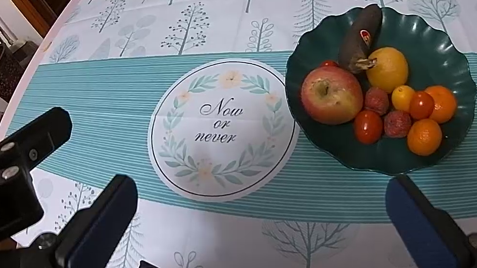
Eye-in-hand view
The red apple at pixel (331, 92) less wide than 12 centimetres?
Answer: yes
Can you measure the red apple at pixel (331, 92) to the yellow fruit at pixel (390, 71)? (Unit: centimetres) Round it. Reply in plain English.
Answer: The distance from the red apple at pixel (331, 92) to the yellow fruit at pixel (390, 71) is 8 centimetres.
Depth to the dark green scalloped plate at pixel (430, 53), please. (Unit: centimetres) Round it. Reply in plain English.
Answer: Measured from the camera, the dark green scalloped plate at pixel (430, 53) is 35 centimetres away.
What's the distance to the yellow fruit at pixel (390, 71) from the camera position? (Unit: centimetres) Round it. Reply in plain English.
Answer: The yellow fruit at pixel (390, 71) appears at a camera distance of 31 centimetres.
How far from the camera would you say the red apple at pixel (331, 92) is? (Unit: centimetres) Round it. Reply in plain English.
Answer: The camera is separated from the red apple at pixel (331, 92) by 30 centimetres.
